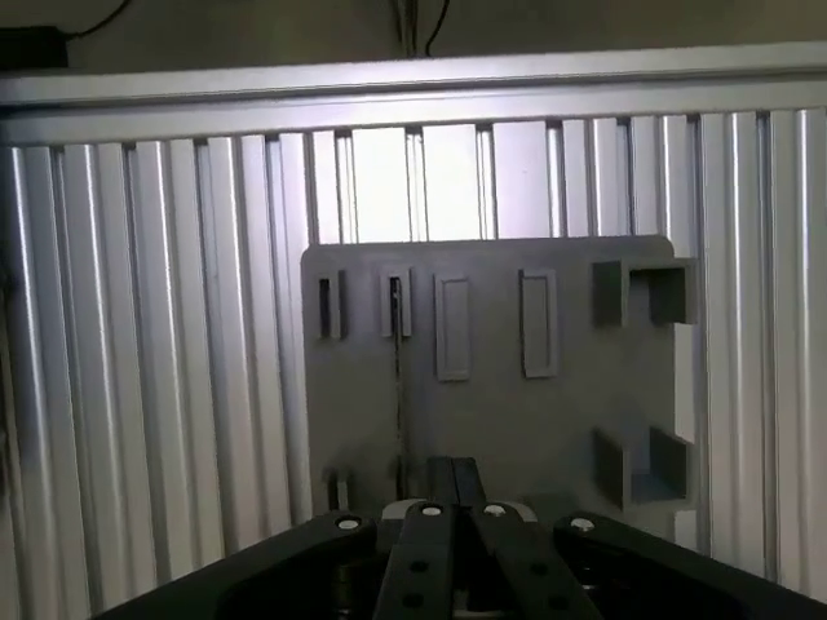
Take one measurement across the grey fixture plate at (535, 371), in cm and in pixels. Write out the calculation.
Actual span ≈ 20.6 cm
Edges: (306, 385), (673, 385)
Span in the image = 673 − 306 = 367 px
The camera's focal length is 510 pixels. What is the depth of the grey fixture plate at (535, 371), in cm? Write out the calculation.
Depth = focal length × actual span ÷ span in the image = 510 × 20.6 ÷ 367 = 28.6 cm
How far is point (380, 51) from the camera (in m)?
1.126
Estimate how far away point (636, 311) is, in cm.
28.3
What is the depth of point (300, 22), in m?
1.128
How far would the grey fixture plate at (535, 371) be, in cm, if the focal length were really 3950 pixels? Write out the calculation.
Depth = focal length × actual span ÷ span in the image = 3950 × 20.6 ÷ 367 = 221.7 cm
